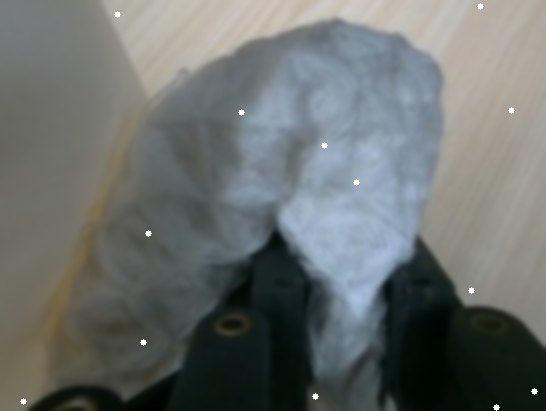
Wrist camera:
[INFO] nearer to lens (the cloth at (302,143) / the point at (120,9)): The cloth at (302,143).
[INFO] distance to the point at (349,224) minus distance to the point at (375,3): -118mm.
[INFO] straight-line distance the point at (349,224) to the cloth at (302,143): 17mm.
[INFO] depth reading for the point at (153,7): 212mm.
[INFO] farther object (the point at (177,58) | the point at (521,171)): The point at (177,58).
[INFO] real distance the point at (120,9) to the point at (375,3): 114mm.
